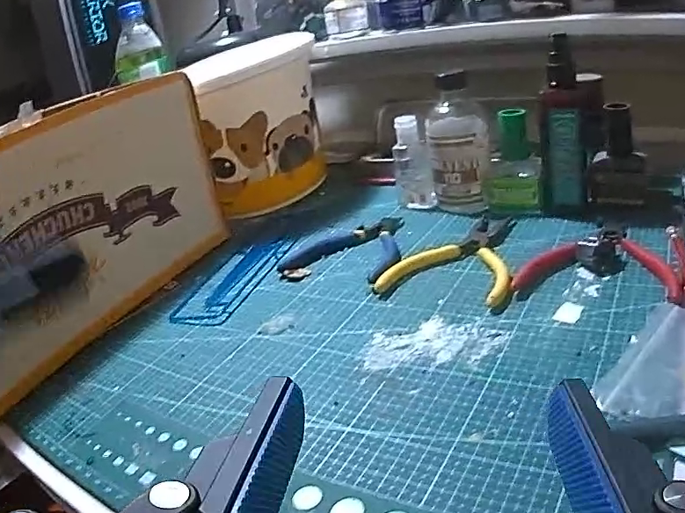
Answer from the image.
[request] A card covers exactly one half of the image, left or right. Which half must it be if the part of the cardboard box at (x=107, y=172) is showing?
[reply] Right
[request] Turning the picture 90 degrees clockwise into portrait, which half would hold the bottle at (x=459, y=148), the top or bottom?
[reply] Bottom
